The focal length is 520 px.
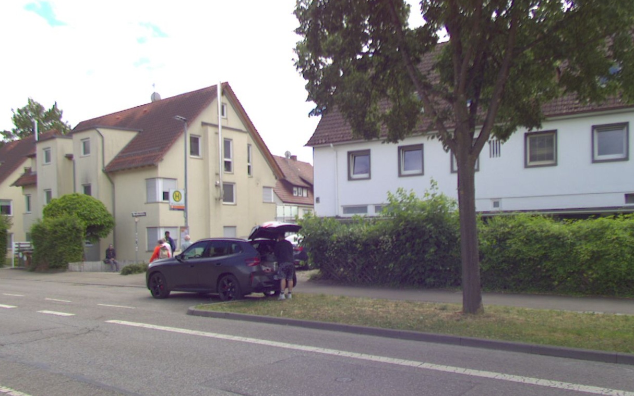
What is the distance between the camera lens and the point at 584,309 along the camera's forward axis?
32.9 feet

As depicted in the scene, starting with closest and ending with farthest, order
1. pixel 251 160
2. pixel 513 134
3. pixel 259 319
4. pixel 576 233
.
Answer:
1. pixel 259 319
2. pixel 513 134
3. pixel 576 233
4. pixel 251 160

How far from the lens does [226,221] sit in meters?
33.2

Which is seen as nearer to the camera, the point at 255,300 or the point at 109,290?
the point at 255,300

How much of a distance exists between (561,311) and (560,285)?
8.69 feet

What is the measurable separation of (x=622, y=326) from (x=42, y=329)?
10.3m

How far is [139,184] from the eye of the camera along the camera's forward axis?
102 feet

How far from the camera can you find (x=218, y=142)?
109 ft

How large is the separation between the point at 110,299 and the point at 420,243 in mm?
9272

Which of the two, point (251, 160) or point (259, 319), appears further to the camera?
point (251, 160)

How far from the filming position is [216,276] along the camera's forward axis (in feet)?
43.4

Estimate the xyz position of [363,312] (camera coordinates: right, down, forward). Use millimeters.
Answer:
(922, 2215, 10158)

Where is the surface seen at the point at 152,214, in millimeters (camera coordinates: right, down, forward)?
(-9551, 928, 30195)

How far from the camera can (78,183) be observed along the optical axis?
3328cm

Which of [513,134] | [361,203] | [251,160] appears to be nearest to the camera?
[513,134]

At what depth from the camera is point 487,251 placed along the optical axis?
13251 mm

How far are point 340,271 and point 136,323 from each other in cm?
734

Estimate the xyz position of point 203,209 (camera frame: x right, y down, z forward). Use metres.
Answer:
(-7.09, 0.73, 32.45)

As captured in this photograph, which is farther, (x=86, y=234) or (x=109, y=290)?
(x=86, y=234)

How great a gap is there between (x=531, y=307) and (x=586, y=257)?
219 cm

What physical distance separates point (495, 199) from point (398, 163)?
4.78 metres

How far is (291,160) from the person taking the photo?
68.3 metres

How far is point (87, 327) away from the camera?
32.7 feet
